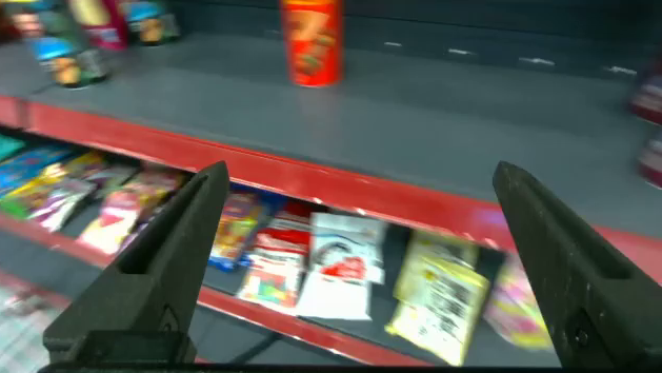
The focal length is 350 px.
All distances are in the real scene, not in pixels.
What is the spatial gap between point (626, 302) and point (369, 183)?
280 millimetres

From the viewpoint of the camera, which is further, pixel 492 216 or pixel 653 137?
pixel 653 137

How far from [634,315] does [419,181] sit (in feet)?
0.894

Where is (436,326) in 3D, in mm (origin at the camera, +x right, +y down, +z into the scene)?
(195, 258, 644)

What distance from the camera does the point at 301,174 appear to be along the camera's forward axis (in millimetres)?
370

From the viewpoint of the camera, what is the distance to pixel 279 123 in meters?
0.415

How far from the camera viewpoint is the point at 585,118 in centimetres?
42.3

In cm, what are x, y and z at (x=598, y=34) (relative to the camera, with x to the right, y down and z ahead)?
(36.1, -20.5, 47.1)

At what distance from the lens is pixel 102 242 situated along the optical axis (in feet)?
2.682

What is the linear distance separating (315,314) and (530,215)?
630 millimetres

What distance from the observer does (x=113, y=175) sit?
99.2 cm

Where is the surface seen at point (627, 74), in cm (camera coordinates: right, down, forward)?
(41.3, -15.6, 48.6)

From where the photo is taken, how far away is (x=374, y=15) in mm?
541

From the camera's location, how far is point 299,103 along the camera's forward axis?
0.452 m

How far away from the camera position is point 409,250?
0.770m

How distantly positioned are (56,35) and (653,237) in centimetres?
67.8

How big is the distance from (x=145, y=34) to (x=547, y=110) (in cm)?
62.0

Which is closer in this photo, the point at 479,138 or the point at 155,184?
the point at 479,138

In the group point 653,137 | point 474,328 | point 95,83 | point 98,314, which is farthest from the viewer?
point 474,328

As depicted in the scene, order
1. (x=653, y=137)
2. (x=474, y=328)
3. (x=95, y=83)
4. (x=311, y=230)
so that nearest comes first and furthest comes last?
(x=653, y=137), (x=95, y=83), (x=474, y=328), (x=311, y=230)

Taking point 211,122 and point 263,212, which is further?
point 263,212

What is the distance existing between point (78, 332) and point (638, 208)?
0.406 m

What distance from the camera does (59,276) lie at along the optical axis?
1.185 m
